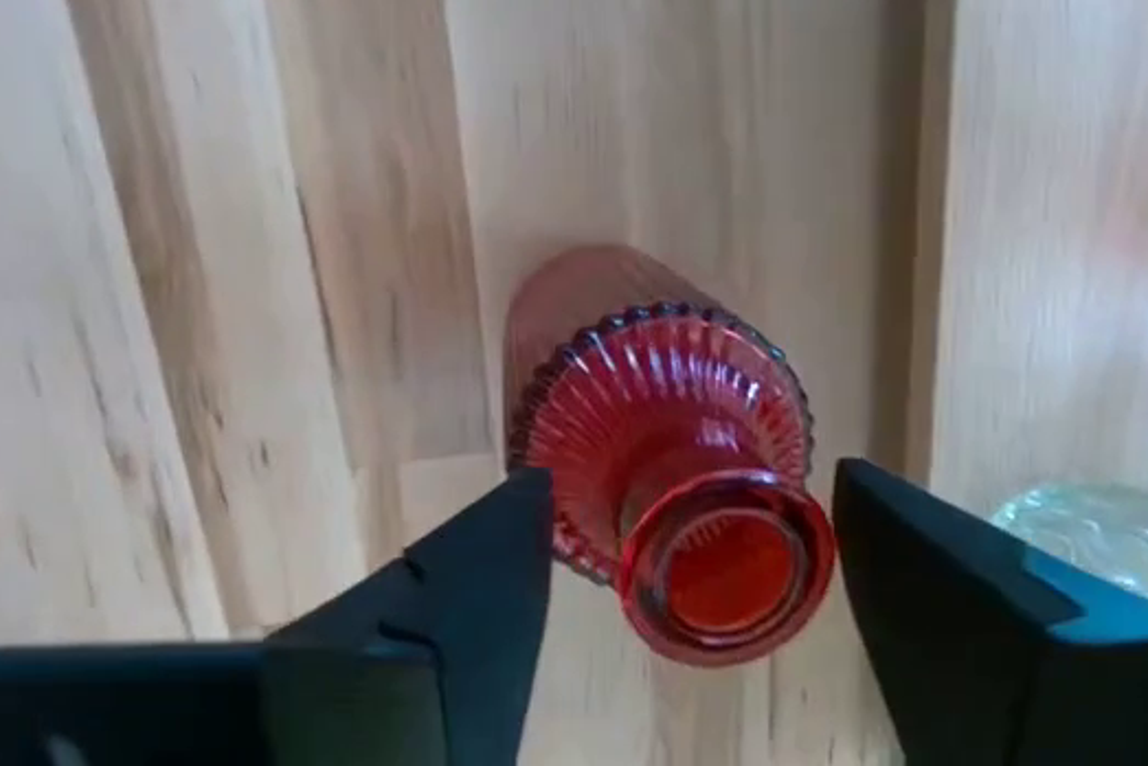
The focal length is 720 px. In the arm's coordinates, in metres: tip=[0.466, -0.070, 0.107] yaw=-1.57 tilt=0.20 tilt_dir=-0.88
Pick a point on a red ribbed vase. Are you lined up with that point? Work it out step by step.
Red ribbed vase: pixel (659, 393)
Going straight down, the gripper lands at: (697, 493)
Error right in the picture ≈ -0.004 m
Error up in the picture ≈ 0.014 m
Picture right, in the arm's axes = (cos(yaw), sin(yaw)) = (cos(-1.57), sin(-1.57)) = (0.001, -1.000)
Picture up, in the arm's axes = (-sin(yaw), cos(yaw)) = (1.000, 0.001)
Move = error right × picture right + error up × picture up = -0.004 × (0.001, -1.000) + 0.014 × (1.000, 0.001) = (0.014, 0.004) m
Goal = tip + move = (0.466, -0.070) + (0.014, 0.004) = (0.480, -0.066) m
Distance to move = √(0.014² + 0.004²) = 0.015 m
Lined up (within 0.02 m)? 0.015 < 0.02, so yes
